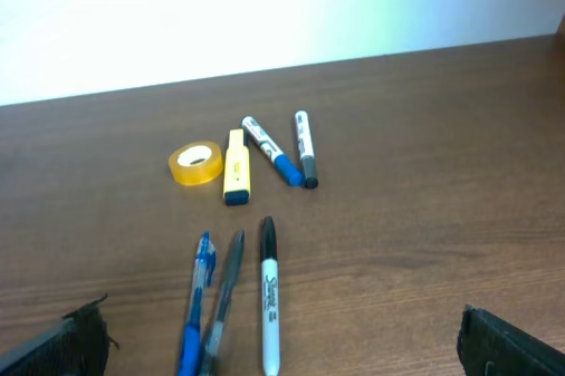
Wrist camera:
(1) Before grasping the black-capped white marker at pixel (269, 295), does the gripper need to go left? True or false?
Solution: True
(2) how far forward must the claw go to be level with the black-capped white marker at pixel (269, 295)
Roughly is fine.
Solution: 5 inches
